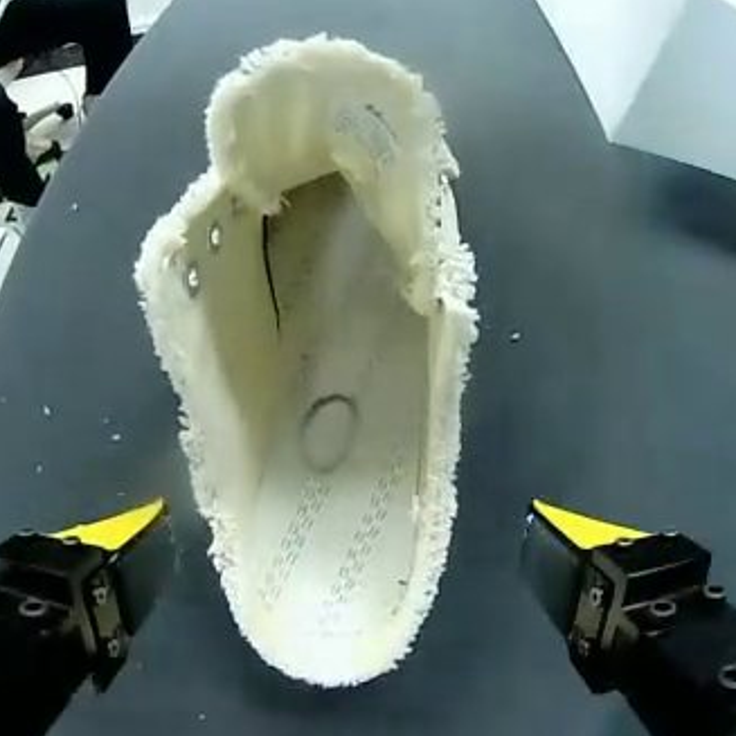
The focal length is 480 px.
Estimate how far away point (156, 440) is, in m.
0.191
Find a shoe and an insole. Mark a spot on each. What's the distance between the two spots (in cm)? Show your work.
Shoe: pixel (309, 273), depth ≈ 21.3 cm
Insole: pixel (329, 536), depth ≈ 16.9 cm
Gap in the image plane ≈ 10.5 cm
Depth gap = 21.3 − 16.9 = 4.4 cm
Total distance = √(gap in the image plane² + depth gap²) = √(10.5² + 4.4²) = 11.4 cm
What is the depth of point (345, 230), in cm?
22.4
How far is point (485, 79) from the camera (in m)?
0.292
